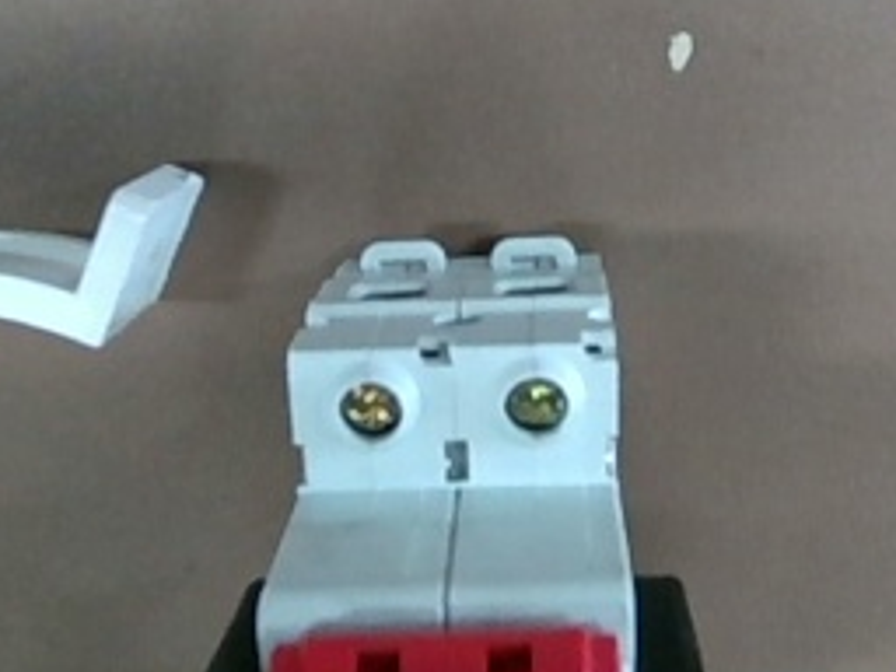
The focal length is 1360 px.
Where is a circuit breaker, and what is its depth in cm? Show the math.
Position in the image: (453, 642)
Endpoints: (259, 620), (630, 610)
Span in the image = √((630 - 259)² + (620 - 610)²) = 371 px
True span ≈ 3.6 cm
Depth = focal length · true span / span in the image = 1360 · 3.6 / 371 = 13.2 cm
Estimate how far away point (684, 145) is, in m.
0.185
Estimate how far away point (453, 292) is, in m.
0.169
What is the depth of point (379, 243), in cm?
18.2
